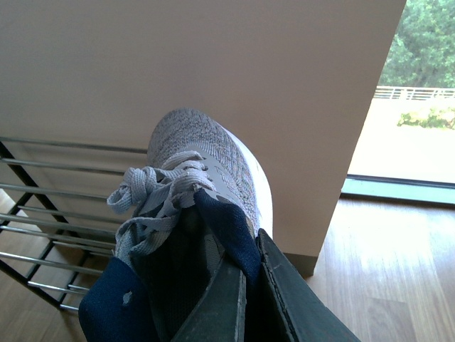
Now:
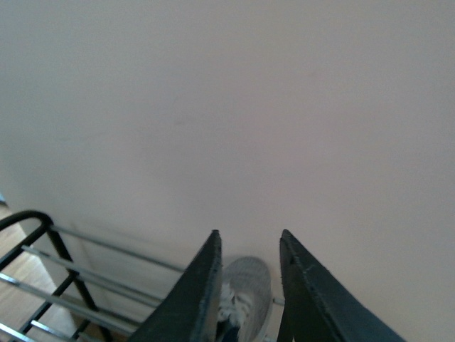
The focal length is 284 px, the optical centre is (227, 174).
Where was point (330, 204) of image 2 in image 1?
[256, 106]
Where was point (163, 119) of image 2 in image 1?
[95, 40]
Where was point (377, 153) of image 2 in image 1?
[285, 49]
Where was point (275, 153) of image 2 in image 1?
[200, 61]
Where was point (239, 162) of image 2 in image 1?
[172, 75]
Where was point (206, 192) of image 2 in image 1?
[150, 110]
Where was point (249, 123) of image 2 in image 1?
[172, 34]
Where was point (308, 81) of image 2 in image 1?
out of view
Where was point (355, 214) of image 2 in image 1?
[278, 113]
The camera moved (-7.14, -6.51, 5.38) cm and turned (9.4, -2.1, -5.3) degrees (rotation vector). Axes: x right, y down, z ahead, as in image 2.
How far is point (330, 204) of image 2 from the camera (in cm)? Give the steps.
In image 1: (256, 106)
Lens distortion: small
Without the rotation = (256, 106) rotated by (-9.4, 2.1, 5.3) degrees = (270, 157)
Disparity in x = 270 - 330 = -60 px
Pixels from centre = 270 - 227 = 43 px
Depth = (focal length * move right - pixels from centre * move ahead) / disparity = (284 * (-7.14) - 43 * 5.38) / (-60) = (-2027.76 - 231.34) / (-60) = -2259.1 / (-60) = 37.7 cm
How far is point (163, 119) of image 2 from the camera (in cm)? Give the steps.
In image 1: (95, 40)
Lens distortion: small
Without the rotation = (95, 40) rotated by (-9.4, 2.1, 5.3) degrees = (125, 85)
Disparity in x = 125 - 163 = -38 px
Pixels from centre = 125 - 227 = -102 px
Depth = (focal length * move right - pixels from centre * move ahead) / disparity = (284 * (-7.14) - (-102) * 5.38) / (-38) = (-2027.76 - (-548.76)) / (-38) = -1479 / (-38) = 38.9 cm
